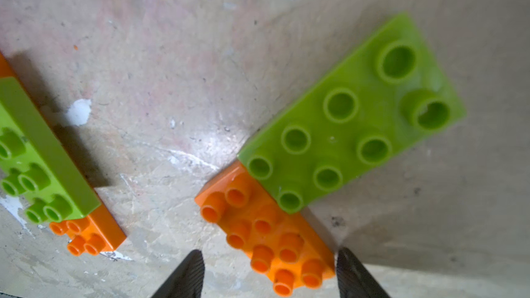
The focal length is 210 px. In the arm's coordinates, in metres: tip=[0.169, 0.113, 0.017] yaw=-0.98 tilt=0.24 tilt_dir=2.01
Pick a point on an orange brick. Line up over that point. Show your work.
Orange brick: pixel (282, 245)
Going straight down, the gripper lands at: (269, 261)
Offset right in the image ≈ 0.006 m
Offset up in the image ≈ 0.014 m
Image right, in the arm's axes = (cos(yaw), sin(yaw)) = (cos(-0.98), sin(-0.98)) = (0.557, -0.830)
Image up, in the arm's axes = (-sin(yaw), cos(yaw)) = (0.830, 0.557)
Move = offset right * image right + offset up * image up = 0.006 * (0.557, -0.830) + 0.014 * (0.830, 0.557) = (0.015, 0.003) m
Target = tip + move = (0.169, 0.113) + (0.015, 0.003) = (0.184, 0.116) m
Length of the move = sqrt(0.015^2 + 0.003^2) = 0.015 m
Already lined up (within 0.02 m)? 0.015 < 0.02, so yes
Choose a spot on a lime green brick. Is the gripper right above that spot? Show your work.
Lime green brick: pixel (385, 100)
Going straight down, the gripper lands at: (269, 261)
Offset right in the image ≈ 0.032 m
Offset up in the image ≈ 0.071 m
Image right, in the arm's axes = (cos(yaw), sin(yaw)) = (cos(-0.98), sin(-0.98)) = (0.557, -0.830)
Image up, in the arm's axes = (-sin(yaw), cos(yaw)) = (0.830, 0.557)
Move = offset right * image right + offset up * image up = 0.032 * (0.557, -0.830) + 0.071 * (0.830, 0.557) = (0.077, 0.013) m
Target = tip + move = (0.169, 0.113) + (0.077, 0.013) = (0.246, 0.126) m
Length of the move = sqrt(0.077^2 + 0.013^2) = 0.078 m
Lined up (within 0.02 m)? 0.078 >= 0.02, so no
